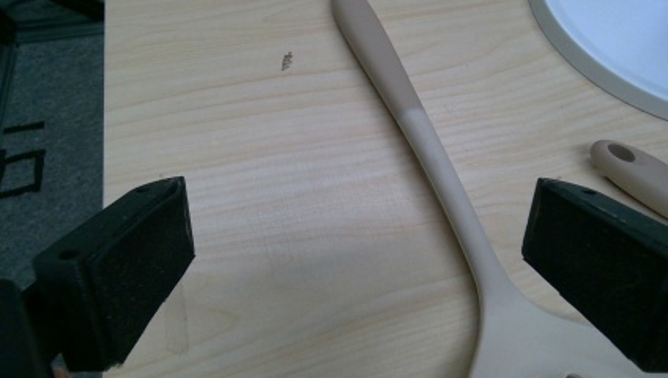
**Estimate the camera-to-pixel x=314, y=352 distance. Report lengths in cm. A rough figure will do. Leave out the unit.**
15

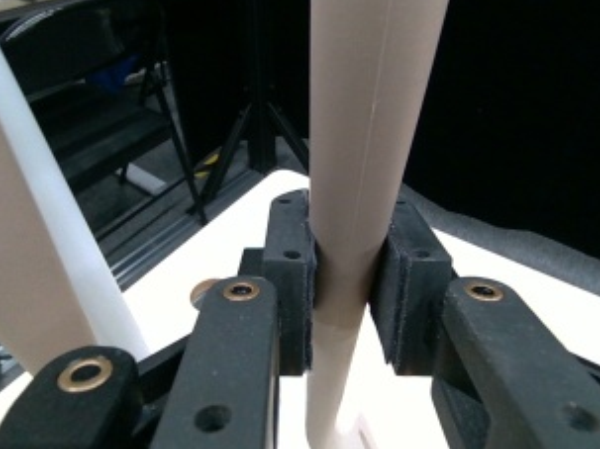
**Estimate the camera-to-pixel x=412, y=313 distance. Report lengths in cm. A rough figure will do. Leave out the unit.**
8

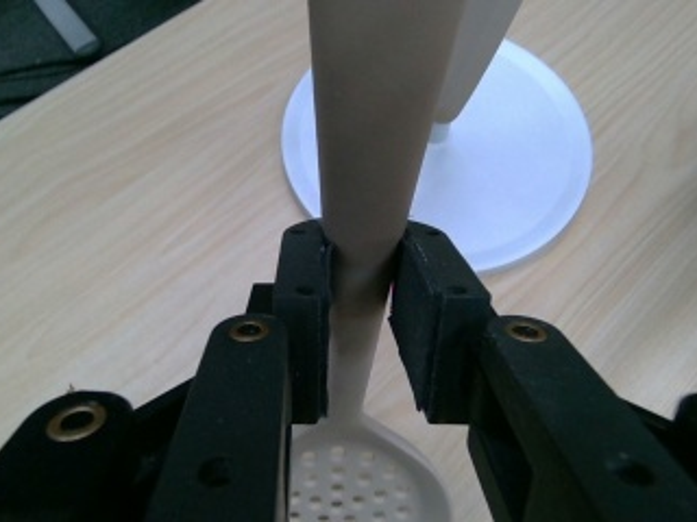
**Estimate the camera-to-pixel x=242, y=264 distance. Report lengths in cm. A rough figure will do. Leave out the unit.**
30

